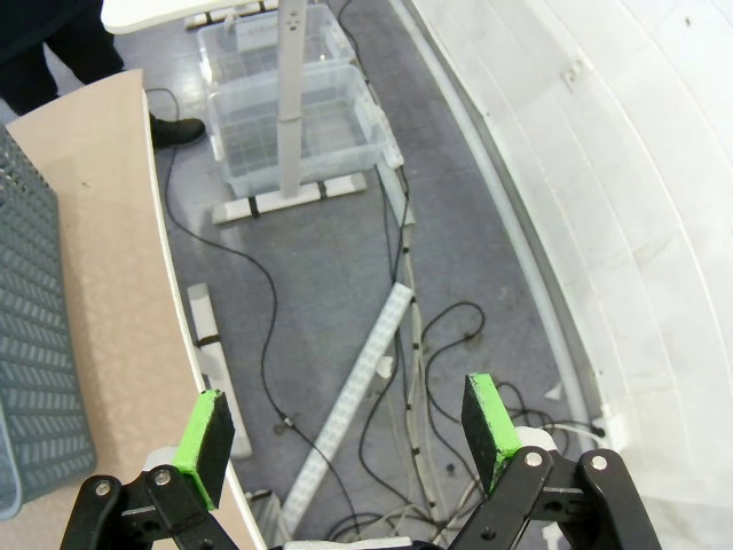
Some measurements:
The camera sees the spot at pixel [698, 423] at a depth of 0.8 m.
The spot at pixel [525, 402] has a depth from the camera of 1.3 m.
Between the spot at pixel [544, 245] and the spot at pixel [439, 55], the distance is 0.9 m.
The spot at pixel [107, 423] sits 0.3 m from the camera.
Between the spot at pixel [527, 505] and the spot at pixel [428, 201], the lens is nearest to the spot at pixel [527, 505].
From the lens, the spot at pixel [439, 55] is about 1.6 m away.
